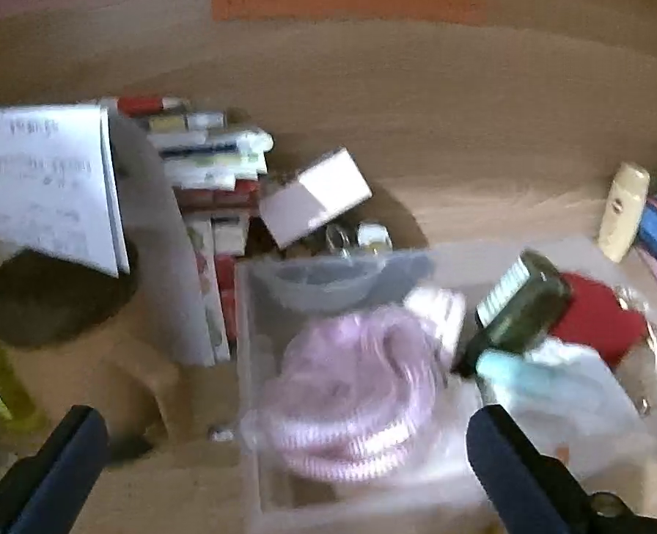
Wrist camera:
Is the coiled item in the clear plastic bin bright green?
No, it's pale pinkish-purple.
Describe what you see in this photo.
A cluttered wooden surface holds a clear plastic bin with a pale pinkish-purple coiled item inside. To the right are a dark bottle, something red and other small items, while a brown mug and papers are on the left. A stack of small boxes and packets sits behind them, and two dark gripper fingers show at the bottom.
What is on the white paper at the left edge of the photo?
It has several lines of faint handwriting on it.
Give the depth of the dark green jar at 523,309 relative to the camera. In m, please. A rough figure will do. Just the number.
0.23
